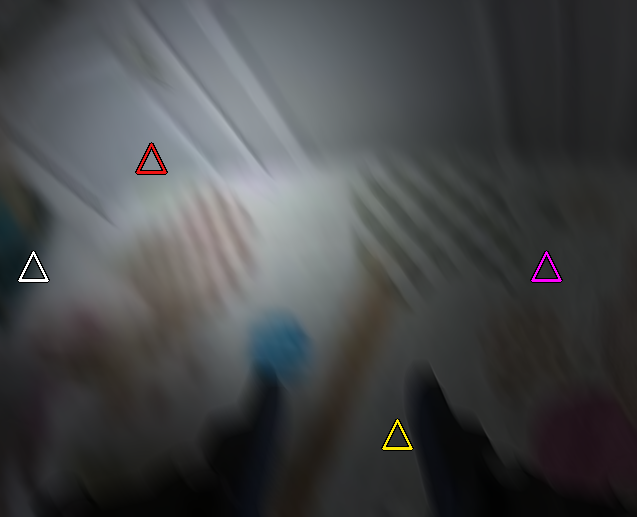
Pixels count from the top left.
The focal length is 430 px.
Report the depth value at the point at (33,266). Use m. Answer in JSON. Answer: {"estimate_m": 0.208}
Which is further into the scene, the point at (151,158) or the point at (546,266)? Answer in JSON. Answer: {"estimate": "point at (151,158)"}
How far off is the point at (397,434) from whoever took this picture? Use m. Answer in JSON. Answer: {"estimate_m": 0.192}
